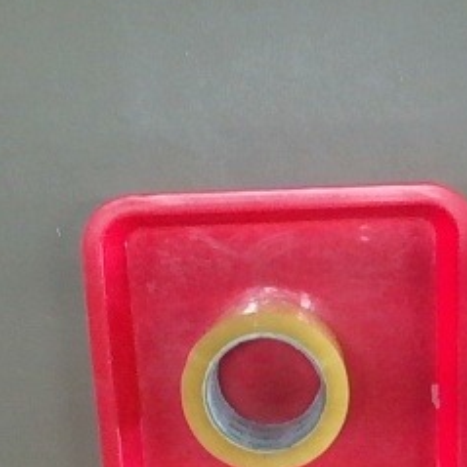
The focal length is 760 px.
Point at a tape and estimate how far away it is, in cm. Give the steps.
Pixel: (256, 446)
Endpoints: (189, 427), (340, 352)
Apparent size = √((340 - 189)² + (427 - 352)²) = 169 px
True size ≈ 11.4 cm
Distance = focal length · true size / apparent size = 760 · 11.4 / 169 = 51.3 cm
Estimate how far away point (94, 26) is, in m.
0.51
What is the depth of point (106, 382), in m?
0.53
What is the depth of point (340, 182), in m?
0.52
